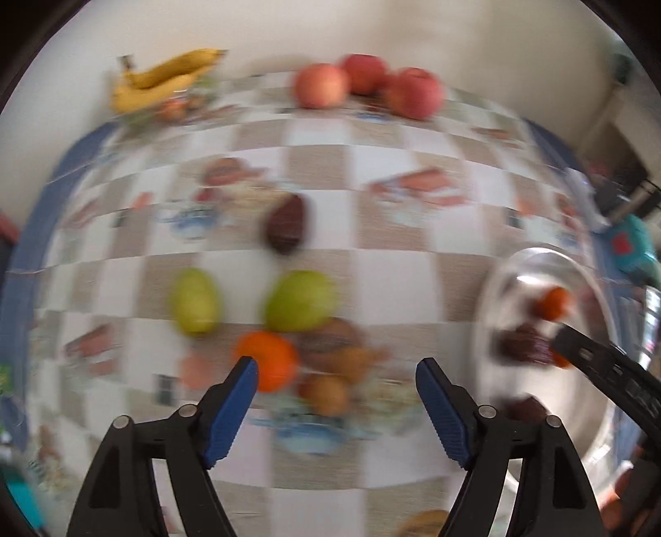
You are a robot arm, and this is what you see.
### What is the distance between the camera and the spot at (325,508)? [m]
Approximately 0.13 m

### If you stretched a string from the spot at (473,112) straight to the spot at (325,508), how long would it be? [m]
Approximately 0.53 m

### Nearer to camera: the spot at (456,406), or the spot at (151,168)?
The spot at (456,406)

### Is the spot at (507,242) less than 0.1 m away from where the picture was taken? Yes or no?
No

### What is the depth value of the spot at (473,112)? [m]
Approximately 0.29 m

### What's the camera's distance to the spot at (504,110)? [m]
Approximately 0.30 m

